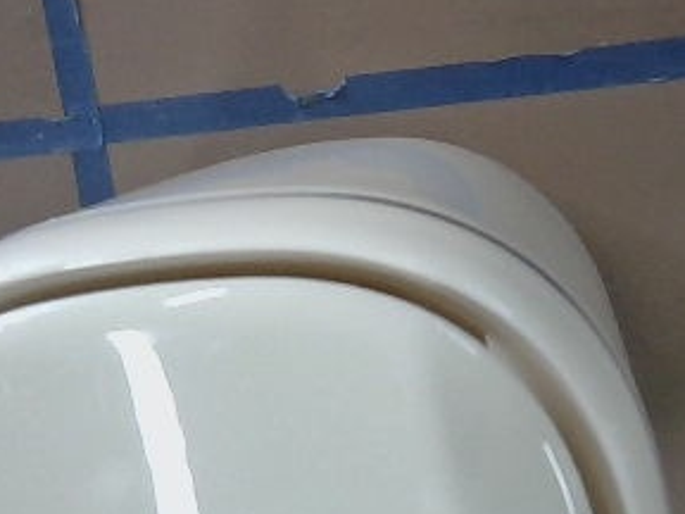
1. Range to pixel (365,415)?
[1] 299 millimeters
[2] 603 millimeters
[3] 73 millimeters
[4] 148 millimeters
4
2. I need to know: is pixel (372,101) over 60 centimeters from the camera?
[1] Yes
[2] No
2
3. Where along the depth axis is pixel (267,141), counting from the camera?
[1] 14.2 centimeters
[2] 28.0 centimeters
2
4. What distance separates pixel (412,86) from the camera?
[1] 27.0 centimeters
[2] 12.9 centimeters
1
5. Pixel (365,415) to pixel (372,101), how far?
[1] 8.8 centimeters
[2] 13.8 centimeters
2
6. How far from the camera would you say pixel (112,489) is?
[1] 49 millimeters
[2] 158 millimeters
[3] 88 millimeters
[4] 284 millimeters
2
